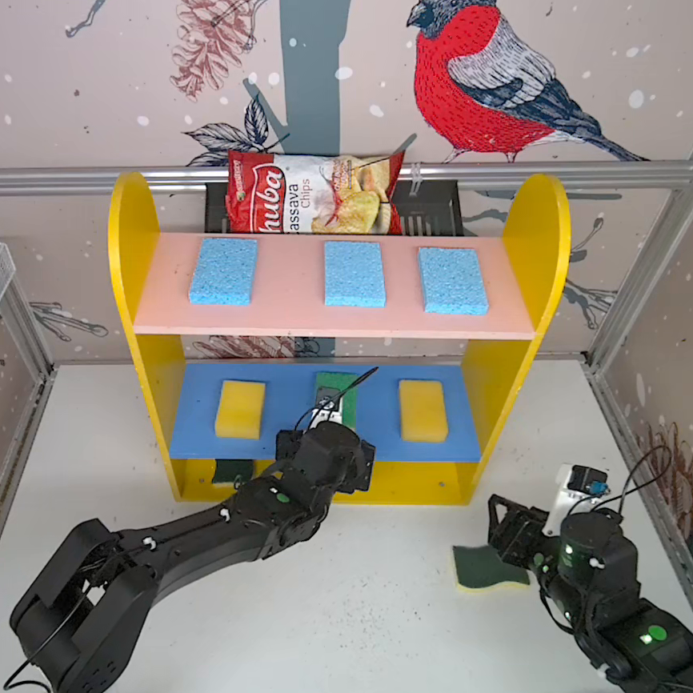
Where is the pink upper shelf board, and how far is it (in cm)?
(287, 298), 74.0 cm
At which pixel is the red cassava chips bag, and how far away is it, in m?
(354, 194), 0.877 m
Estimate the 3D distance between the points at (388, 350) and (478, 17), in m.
0.619
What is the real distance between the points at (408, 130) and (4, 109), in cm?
61.7
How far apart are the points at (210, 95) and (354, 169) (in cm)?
24.7
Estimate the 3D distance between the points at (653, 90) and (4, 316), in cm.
117.6
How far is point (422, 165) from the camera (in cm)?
94.9
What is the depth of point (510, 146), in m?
0.943
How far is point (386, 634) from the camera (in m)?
0.867
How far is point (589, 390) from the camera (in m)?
1.184
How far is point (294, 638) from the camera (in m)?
0.873
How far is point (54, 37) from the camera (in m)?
0.820
